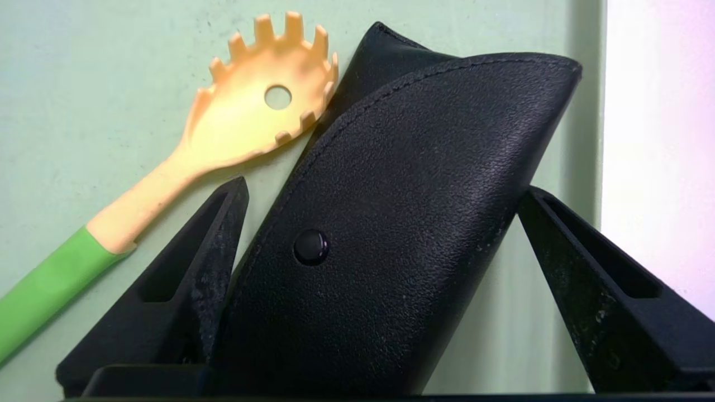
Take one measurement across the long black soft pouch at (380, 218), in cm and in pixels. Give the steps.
True size ≈ 5.9 cm
Edges: (292, 172), (483, 273)
Size in the image = √((483 - 292)² + (273 - 172)²) = 216 px
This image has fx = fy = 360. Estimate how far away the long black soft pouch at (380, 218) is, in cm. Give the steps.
Depth = focal length · true size / size in the image = 360 · 5.9 / 216 = 9.8 cm
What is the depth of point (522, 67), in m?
0.097
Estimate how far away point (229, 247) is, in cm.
10.2
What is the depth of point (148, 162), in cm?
13.0
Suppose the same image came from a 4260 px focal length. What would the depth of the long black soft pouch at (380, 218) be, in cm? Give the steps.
Depth = focal length · true size / size in the image = 4260 · 5.9 / 216 = 116.4 cm
